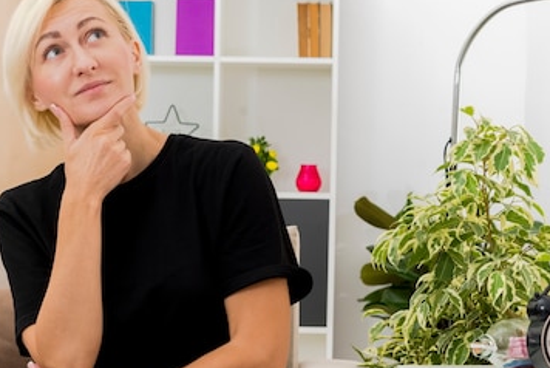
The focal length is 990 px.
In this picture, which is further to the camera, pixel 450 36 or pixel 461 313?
pixel 450 36

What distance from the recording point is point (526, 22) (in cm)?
371

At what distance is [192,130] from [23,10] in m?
2.16

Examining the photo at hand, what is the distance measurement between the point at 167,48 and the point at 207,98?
24 centimetres

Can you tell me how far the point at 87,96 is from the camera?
149 centimetres

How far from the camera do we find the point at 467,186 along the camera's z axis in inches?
73.7

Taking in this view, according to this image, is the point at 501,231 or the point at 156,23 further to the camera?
the point at 156,23

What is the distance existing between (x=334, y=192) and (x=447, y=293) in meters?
1.60

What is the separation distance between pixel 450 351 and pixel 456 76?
4.03 ft

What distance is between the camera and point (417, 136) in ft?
12.2

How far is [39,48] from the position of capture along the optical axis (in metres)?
1.51

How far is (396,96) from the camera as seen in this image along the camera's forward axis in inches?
147

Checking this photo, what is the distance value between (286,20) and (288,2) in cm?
7

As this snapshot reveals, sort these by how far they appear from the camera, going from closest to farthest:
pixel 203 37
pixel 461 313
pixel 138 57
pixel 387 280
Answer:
1. pixel 138 57
2. pixel 461 313
3. pixel 387 280
4. pixel 203 37

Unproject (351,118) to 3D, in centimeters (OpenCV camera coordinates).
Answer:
(29, -25, 374)

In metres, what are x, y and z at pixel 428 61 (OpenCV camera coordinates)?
(0.57, -0.46, 3.73)

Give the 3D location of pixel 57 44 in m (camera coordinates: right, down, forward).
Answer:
(-0.33, -0.21, 1.50)

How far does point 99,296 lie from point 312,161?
95.1 inches

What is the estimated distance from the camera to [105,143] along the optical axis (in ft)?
4.71

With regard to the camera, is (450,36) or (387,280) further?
(450,36)

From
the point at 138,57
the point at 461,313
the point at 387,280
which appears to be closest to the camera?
the point at 138,57

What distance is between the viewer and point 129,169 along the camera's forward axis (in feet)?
4.88

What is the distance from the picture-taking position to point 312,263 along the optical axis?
3430 millimetres
